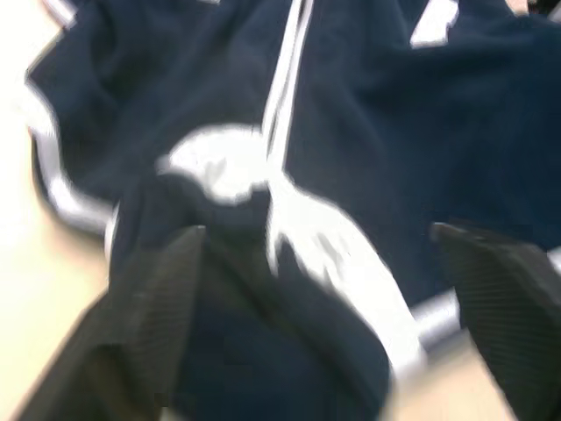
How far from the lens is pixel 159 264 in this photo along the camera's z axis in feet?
0.241

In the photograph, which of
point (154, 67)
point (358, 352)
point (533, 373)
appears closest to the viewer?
point (533, 373)

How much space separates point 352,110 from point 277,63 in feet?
0.186

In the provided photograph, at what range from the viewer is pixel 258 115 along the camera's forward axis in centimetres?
19.9

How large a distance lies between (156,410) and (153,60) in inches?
7.86

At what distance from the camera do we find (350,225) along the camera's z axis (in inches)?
7.19

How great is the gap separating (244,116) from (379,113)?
0.084 m

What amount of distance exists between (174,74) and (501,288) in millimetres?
199

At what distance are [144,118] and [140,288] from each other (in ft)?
0.493

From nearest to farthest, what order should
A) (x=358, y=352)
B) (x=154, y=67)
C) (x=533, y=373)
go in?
(x=533, y=373) < (x=358, y=352) < (x=154, y=67)

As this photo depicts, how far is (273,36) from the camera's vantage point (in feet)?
0.751

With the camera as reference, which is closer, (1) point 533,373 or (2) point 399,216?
(1) point 533,373

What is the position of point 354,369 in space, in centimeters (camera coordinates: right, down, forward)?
(3.1, 6.6, 14.3)

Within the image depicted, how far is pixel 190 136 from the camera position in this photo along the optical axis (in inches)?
7.23

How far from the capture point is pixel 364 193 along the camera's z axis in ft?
0.633

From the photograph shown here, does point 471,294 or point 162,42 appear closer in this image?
point 471,294

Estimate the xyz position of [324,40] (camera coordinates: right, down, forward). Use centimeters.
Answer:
(3.1, -11.8, 23.7)

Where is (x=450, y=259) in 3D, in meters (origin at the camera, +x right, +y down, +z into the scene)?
(0.046, 0.013, 0.093)

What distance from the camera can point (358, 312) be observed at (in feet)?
0.512

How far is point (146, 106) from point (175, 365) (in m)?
0.162

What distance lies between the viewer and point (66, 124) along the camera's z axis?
0.601 feet

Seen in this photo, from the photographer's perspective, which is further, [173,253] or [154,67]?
[154,67]

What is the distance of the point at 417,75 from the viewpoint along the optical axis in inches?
8.72
